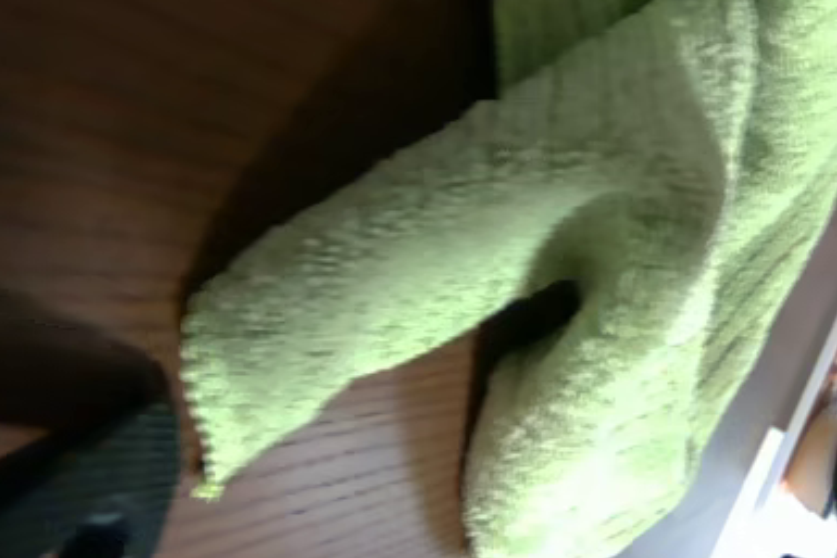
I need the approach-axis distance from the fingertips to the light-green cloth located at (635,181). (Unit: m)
About 0.040 meters, forward only.
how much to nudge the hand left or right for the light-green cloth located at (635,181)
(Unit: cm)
Just about 2.5 centimeters right.
